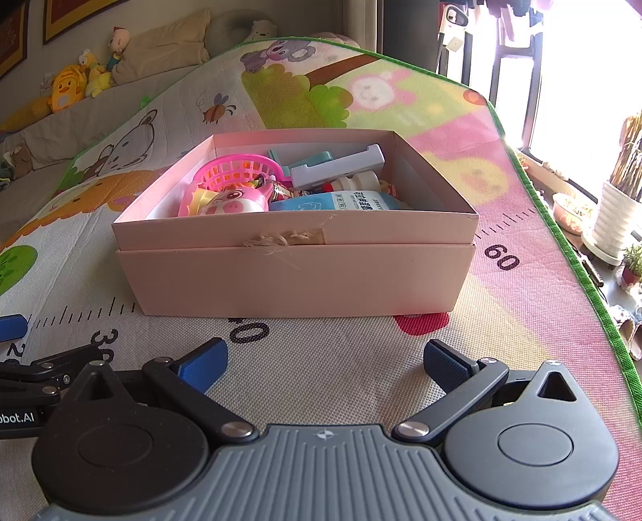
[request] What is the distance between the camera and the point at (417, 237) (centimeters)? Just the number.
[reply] 14.2
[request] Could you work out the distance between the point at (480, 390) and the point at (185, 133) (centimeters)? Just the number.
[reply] 64.6
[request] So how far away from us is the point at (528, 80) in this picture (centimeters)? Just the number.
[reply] 180.0
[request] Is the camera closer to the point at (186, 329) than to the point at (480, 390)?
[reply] Nope
